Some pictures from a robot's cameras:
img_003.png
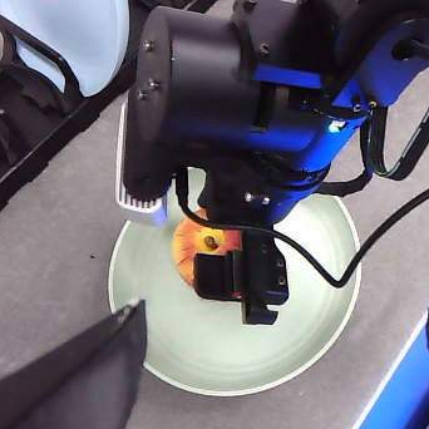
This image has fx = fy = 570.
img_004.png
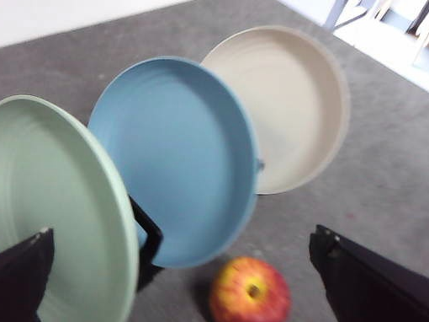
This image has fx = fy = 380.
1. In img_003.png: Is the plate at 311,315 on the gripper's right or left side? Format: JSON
{"estimate": "right"}
